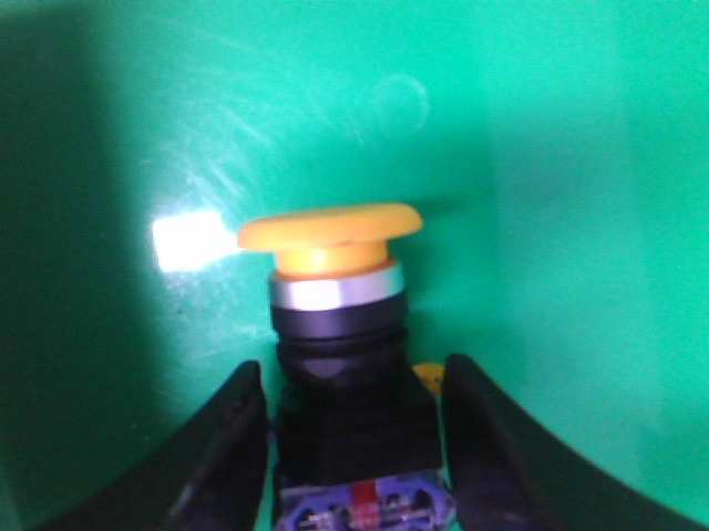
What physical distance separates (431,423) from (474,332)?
0.038 m

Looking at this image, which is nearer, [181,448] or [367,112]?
[181,448]

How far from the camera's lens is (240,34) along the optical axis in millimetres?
126

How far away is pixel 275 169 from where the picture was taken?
12.9 cm

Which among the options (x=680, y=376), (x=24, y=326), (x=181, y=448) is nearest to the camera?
(x=181, y=448)

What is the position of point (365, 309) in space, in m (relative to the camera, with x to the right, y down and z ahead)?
(0.003, 0.011, 0.102)

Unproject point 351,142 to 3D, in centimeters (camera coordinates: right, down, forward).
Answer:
(0.0, -2.7, 13.1)

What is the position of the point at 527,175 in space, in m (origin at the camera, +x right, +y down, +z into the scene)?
(0.044, -0.019, 0.136)

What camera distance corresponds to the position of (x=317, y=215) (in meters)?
0.100

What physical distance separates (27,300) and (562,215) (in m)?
0.129

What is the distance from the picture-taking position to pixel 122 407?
12.8cm

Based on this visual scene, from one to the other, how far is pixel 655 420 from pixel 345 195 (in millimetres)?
102

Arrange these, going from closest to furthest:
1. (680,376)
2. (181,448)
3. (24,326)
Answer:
1. (181,448)
2. (24,326)
3. (680,376)

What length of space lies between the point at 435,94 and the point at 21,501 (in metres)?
0.136

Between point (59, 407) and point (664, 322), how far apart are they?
0.152m

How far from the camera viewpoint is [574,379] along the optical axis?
0.144 metres

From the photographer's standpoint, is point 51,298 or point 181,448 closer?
point 181,448

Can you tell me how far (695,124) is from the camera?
0.465 ft

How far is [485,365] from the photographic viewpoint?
0.140 meters

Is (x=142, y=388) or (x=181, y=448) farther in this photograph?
(x=142, y=388)

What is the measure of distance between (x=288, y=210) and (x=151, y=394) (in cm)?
5.4

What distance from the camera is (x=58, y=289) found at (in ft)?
0.409

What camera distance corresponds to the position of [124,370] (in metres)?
0.127
